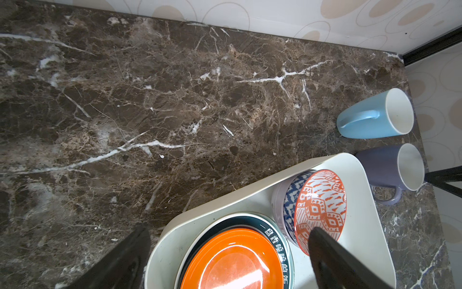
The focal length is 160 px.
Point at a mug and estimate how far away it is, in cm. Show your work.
Location: (381, 116)
Endpoints: (372, 96), (377, 137)
Size in the image = sqrt((377 - 372)^2 + (137 - 96)^2) = 41 px
Real size ≈ 7.6 cm
Distance from the camera = focal length * real size / size in the image = 160 * 7.6 / 41 = 29.7 cm
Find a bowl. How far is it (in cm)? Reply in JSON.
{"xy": [254, 221], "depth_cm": 25.5}
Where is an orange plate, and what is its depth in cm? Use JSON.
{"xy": [236, 261], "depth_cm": 23.0}
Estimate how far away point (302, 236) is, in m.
0.257
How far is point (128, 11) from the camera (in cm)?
27.2
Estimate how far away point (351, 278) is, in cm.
6.4
